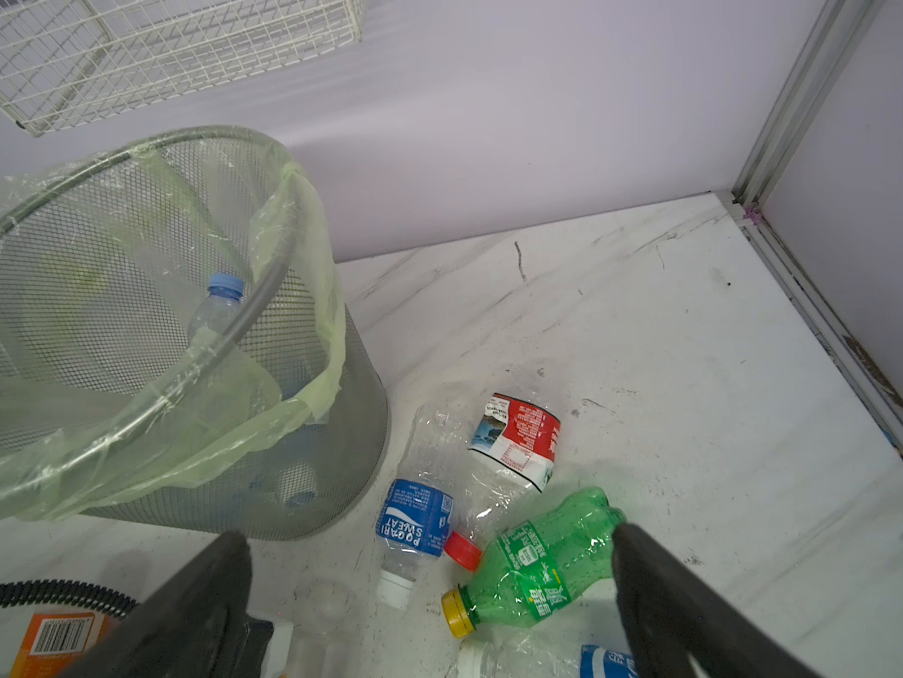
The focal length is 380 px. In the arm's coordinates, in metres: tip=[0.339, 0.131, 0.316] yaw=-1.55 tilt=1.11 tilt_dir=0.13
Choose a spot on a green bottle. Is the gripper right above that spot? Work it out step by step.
Green bottle: at (546, 559)
Where the gripper would land: (502, 606)
Gap right in the picture: about 0.039 m
Gap up in the picture: about 0.027 m
Picture right, in the arm's axes = (cos(yaw), sin(yaw)) = (cos(-1.55), sin(-1.55)) = (0.021, -1.000)
Picture up, in the arm's axes = (-sin(yaw), cos(yaw)) = (1.000, 0.021)
Move = gap right * picture right + gap up * picture up = 0.039 * (0.021, -1.000) + 0.027 * (1.000, 0.021) = (0.028, -0.038) m
Goal = tip + move = (0.339, 0.131) + (0.028, -0.038) = (0.367, 0.093) m
Length of the move = sqrt(0.028^2 + (-0.038)^2) = 0.047 m
Lined up (within 0.02 m)? 0.047 >= 0.02, so no
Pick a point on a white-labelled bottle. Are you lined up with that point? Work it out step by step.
White-labelled bottle: at (505, 472)
Where the gripper would land: (502, 606)
Gap right in the picture: about 0.014 m
Gap up in the picture: about 0.096 m
Picture right, in the arm's axes = (cos(yaw), sin(yaw)) = (cos(-1.55), sin(-1.55)) = (0.021, -1.000)
Picture up, in the arm's axes = (-sin(yaw), cos(yaw)) = (1.000, 0.021)
Move = gap right * picture right + gap up * picture up = 0.014 * (0.021, -1.000) + 0.096 * (1.000, 0.021) = (0.096, -0.012) m
Goal = tip + move = (0.339, 0.131) + (0.096, -0.012) = (0.435, 0.119) m
Length of the move = sqrt(0.096^2 + (-0.012)^2) = 0.097 m
Lined up (within 0.02 m)? 0.097 >= 0.02, so no
